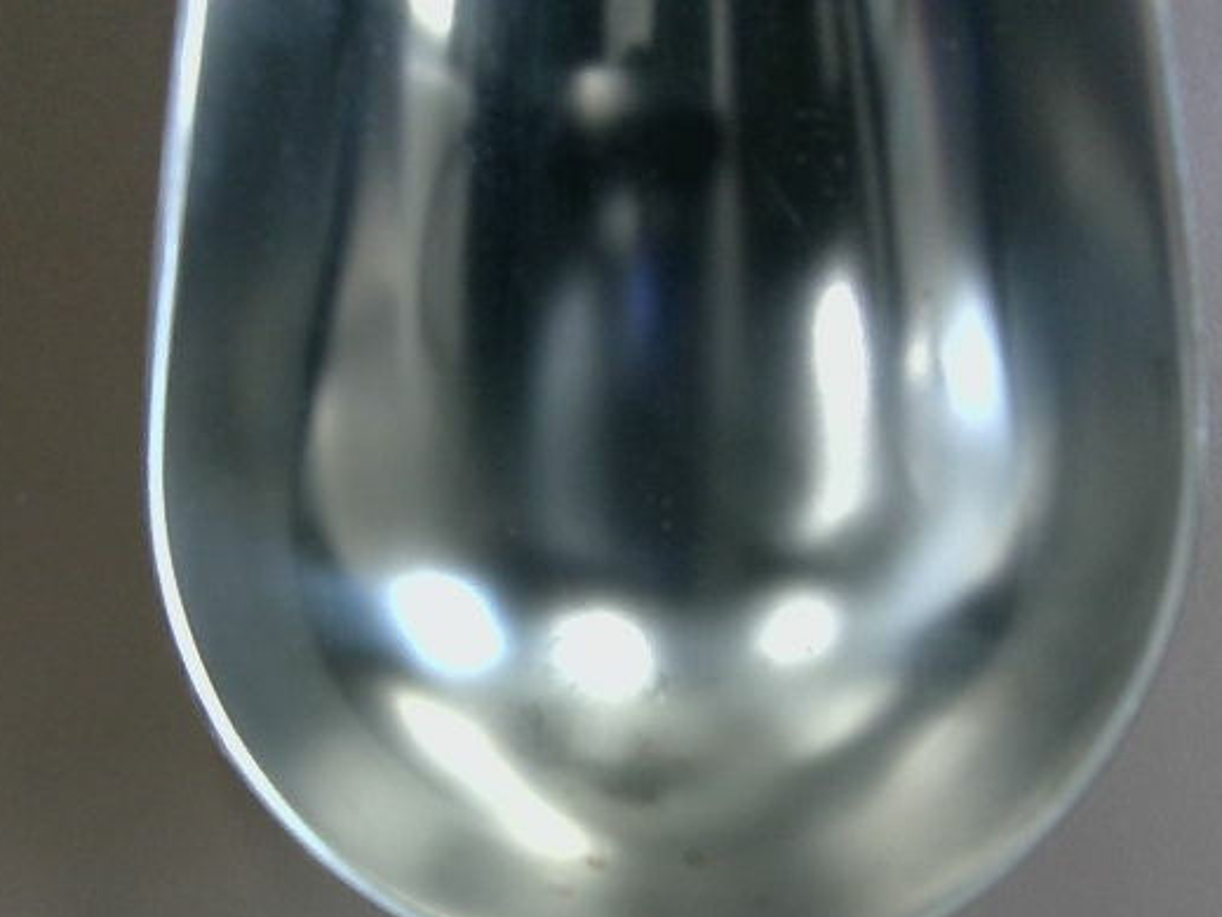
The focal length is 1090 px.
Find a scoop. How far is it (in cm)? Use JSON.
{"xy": [675, 405], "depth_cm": 13.4}
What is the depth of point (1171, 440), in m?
0.14
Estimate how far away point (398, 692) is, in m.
0.13
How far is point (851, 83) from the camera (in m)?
0.13
